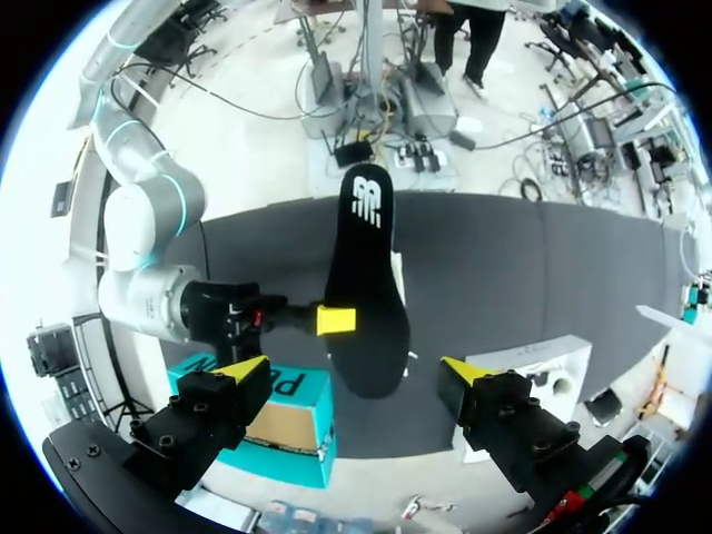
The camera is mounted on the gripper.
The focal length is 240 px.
From where the picture was taken, the teal shoebox at column 287, row 425 is about 0.536 m away.
Between the surface at column 395, row 140 and the insole at column 364, row 284, the one closer to the camera is the insole at column 364, row 284.
Of the two, the surface at column 464, row 347 and the surface at column 372, row 354, the farther is the surface at column 464, row 347.
The surface at column 377, row 191 lies at roughly 0.238 m from the camera.
The direct distance between the teal shoebox at column 287, row 425 and the surface at column 377, row 191 works out to 0.630 m.
The camera is separated from the surface at column 349, row 152 by 1.117 m.
